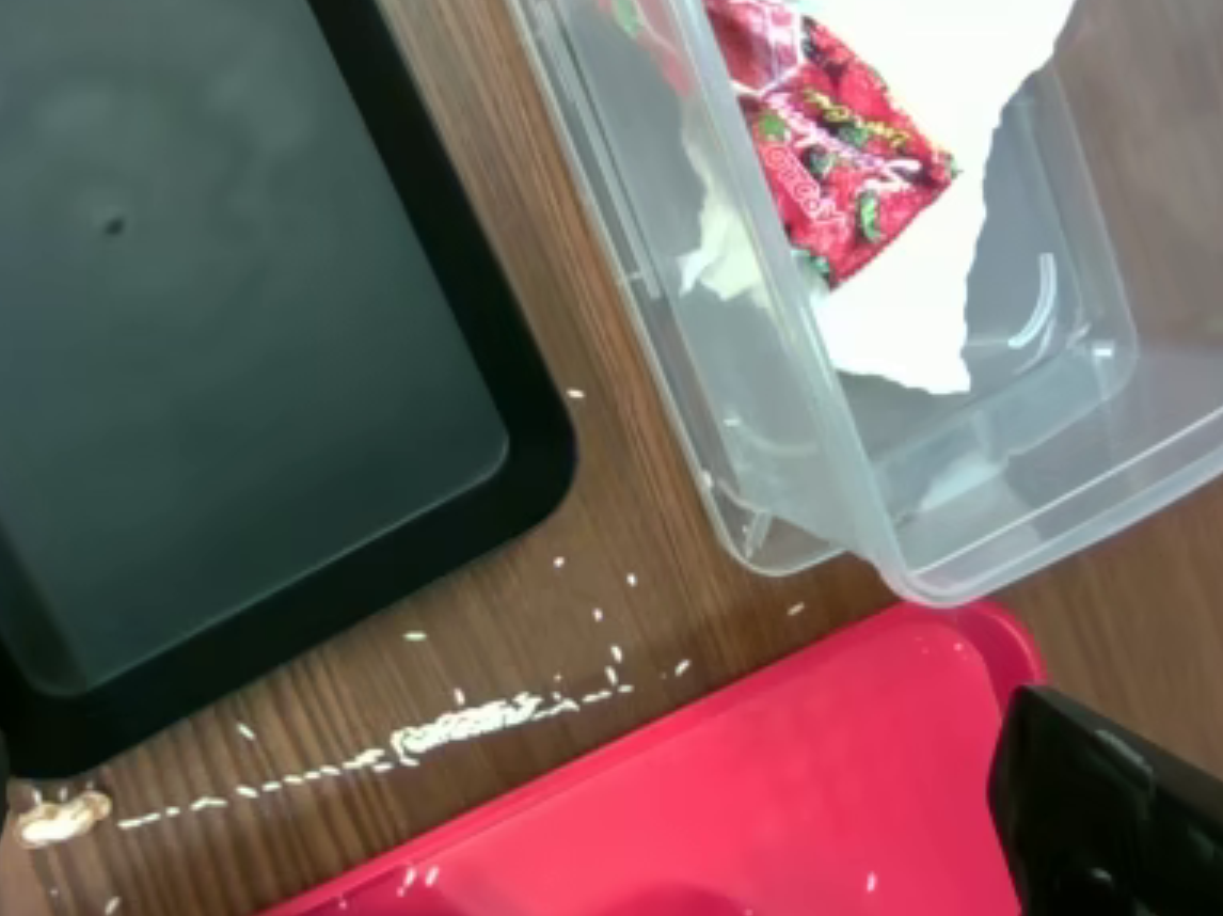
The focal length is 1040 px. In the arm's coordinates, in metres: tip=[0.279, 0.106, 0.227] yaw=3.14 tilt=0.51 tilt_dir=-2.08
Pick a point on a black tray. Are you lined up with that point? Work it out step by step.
Black tray: pixel (158, 392)
Where the gripper would land: (289, 470)
Offset right in the picture ~ -0.039 m
Offset up in the picture ~ 0.025 m
Picture right, in the arm's axes = (cos(yaw), sin(yaw)) = (cos(3.14), sin(3.14)) = (-1.000, 0.002)
Picture up, in the arm's axes = (-sin(yaw), cos(yaw)) = (-0.002, -1.000)
Move = offset right * picture right + offset up * picture up = -0.039 * (-1.000, 0.002) + 0.025 * (-0.002, -1.000) = (0.039, -0.025) m
New position = tip + move = (0.279, 0.106) + (0.039, -0.025) = (0.318, 0.081) m
Length of the move = sqrt(0.039**2 + (-0.025)**2) = 0.046 m
Lined up (within 0.02 m)? 0.046 >= 0.02, so no
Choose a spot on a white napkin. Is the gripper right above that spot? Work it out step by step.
White napkin: pixel (949, 4)
Where the gripper would land: (289, 470)
Offset right in the picture ~ 0.208 m
Offset up in the picture ~ 0.153 m
Picture right, in the arm's axes = (cos(yaw), sin(yaw)) = (cos(3.14), sin(3.14)) = (-1.000, 0.002)
Picture up, in the arm's axes = (-sin(yaw), cos(yaw)) = (-0.002, -1.000)
Move = offset right * picture right + offset up * picture up = 0.208 * (-1.000, 0.002) + 0.153 * (-0.002, -1.000) = (-0.208, -0.153) m
New position = tip + move = (0.279, 0.106) + (-0.208, -0.153) = (0.071, -0.047) m
Length of the move = sqrt((-0.208)**2 + (-0.153)**2) = 0.258 m
Lined up (within 0.02 m)? 0.258 >= 0.02, so no
